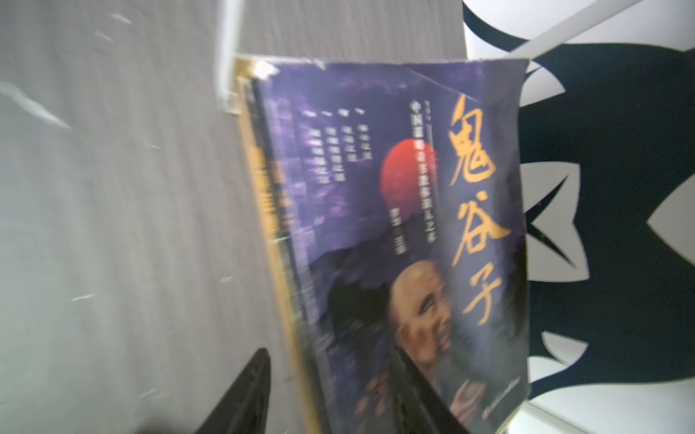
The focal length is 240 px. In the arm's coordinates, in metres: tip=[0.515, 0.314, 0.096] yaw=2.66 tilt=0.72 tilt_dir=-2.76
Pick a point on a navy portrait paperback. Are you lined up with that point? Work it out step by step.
Navy portrait paperback: pixel (394, 226)
Spot straight below the gripper: (314, 346)
Gap right in the picture ≈ 0.040 m
Gap up in the picture ≈ 0.049 m
Picture right, in the arm's axes = (cos(yaw), sin(yaw)) = (cos(2.66), sin(2.66)) = (-0.886, 0.463)
Picture up, in the arm's axes = (-sin(yaw), cos(yaw)) = (-0.463, -0.886)
Move = gap right × picture right + gap up × picture up = 0.040 × (-0.886, 0.463) + 0.049 × (-0.463, -0.886) = (-0.058, -0.025) m
Goal = tip + move = (0.515, 0.314) + (-0.058, -0.025) = (0.457, 0.289) m
Length of the move = √((-0.058)² + (-0.025)²) = 0.063 m
Lined up (within 0.02 m)? 0.063 ≥ 0.02, so no
